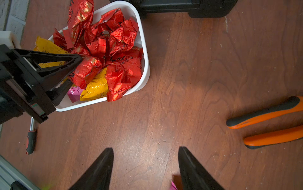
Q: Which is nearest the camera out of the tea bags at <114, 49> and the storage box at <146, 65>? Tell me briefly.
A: The nearer one is the storage box.
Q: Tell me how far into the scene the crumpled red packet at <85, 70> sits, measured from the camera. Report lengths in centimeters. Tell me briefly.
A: I'd estimate 18.3 centimeters.
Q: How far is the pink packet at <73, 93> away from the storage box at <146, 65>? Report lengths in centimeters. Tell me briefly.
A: 20.1 centimeters
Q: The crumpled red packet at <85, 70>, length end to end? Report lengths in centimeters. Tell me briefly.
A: Looks like 6.0 centimeters.
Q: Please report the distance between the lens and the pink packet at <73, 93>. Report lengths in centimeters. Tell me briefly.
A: Roughly 25.9 centimeters.
